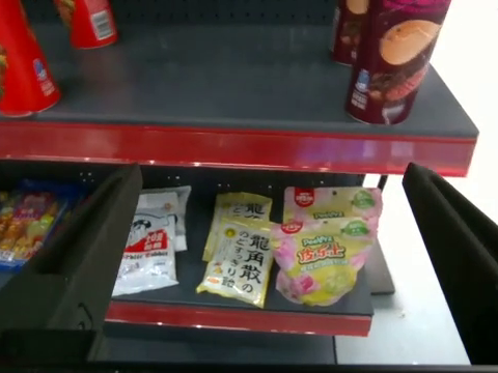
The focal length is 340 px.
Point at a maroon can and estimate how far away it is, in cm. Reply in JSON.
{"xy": [404, 21], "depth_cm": 27.2}
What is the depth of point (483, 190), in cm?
174.5
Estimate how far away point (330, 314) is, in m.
0.647
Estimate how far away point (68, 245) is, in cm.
8.6
